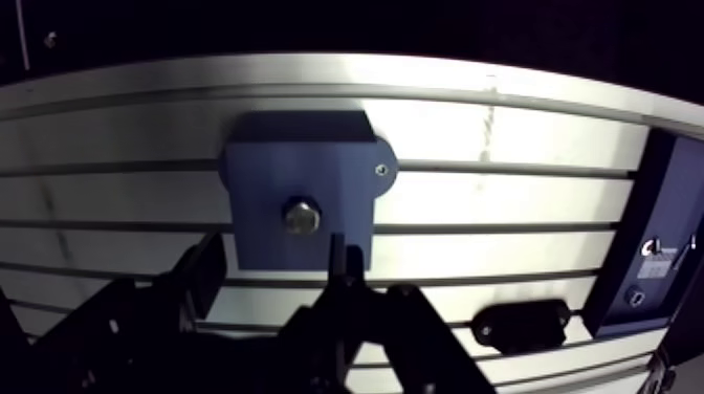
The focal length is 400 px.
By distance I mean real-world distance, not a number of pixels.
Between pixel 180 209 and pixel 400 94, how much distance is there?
176 millimetres

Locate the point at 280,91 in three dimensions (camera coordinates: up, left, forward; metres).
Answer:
(0.075, 0.043, 0.249)

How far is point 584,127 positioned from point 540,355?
0.813ft

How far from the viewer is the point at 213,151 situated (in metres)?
0.260

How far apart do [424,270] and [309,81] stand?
0.554ft

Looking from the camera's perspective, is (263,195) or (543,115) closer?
(263,195)

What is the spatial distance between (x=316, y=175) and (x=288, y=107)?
75mm

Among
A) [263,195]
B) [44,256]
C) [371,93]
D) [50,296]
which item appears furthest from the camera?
[50,296]

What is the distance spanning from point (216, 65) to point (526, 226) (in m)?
0.260

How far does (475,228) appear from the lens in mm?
300

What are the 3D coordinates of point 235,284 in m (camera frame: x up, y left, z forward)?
(-0.062, 0.091, 0.314)

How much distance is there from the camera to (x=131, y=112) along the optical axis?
0.799 feet

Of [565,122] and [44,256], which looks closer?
[565,122]

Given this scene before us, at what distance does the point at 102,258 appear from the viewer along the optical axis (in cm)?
29.5

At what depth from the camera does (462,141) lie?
265 millimetres

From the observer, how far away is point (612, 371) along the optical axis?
408 millimetres

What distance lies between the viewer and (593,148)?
10.62 inches

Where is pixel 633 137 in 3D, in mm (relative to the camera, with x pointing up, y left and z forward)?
(58, -236, 266)

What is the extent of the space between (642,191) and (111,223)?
0.443 meters

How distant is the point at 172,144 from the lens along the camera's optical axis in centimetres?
25.6

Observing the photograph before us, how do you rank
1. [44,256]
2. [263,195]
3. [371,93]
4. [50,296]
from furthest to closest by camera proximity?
[50,296] → [44,256] → [371,93] → [263,195]

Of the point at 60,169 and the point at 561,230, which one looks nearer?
the point at 60,169

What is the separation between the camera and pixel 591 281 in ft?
1.089
